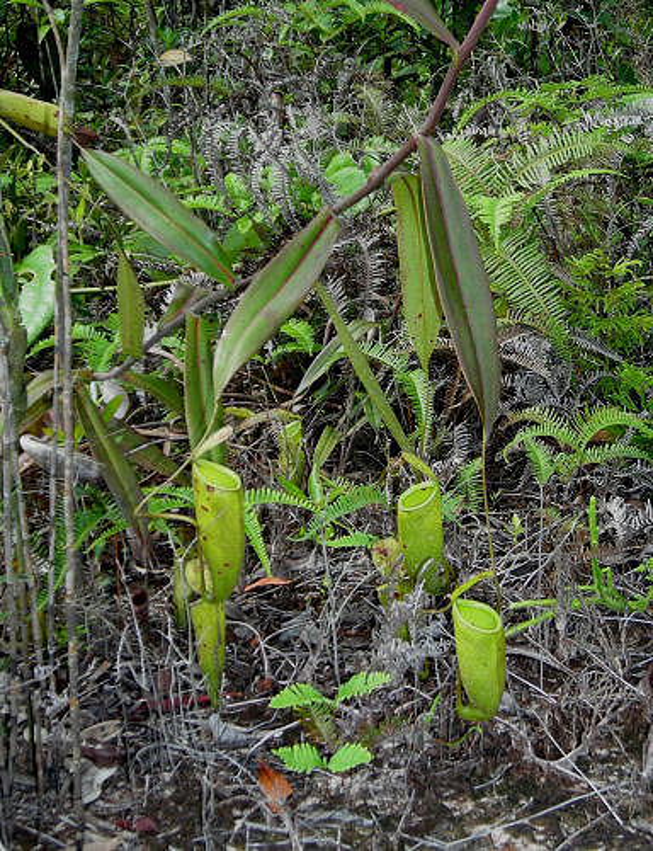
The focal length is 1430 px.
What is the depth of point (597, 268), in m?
1.878
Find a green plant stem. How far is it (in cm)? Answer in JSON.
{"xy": [169, 329], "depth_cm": 140.8}
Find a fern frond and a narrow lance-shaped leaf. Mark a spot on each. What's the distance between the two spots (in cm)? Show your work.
Fern frond: at (556, 155), depth ≈ 178.7 cm
Narrow lance-shaped leaf: at (461, 279), depth ≈ 120.6 cm
Offset in the image plane ≈ 27.7 cm
Depth offset = 178.7 - 120.6 = 58.1 cm
Total distance = √(offset in the image plane² + depth offset²) = √(27.7² + 58.1²) = 64.4 cm
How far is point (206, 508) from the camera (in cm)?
127.3
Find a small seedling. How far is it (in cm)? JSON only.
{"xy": [325, 724], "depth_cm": 136.5}
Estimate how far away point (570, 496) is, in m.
1.724
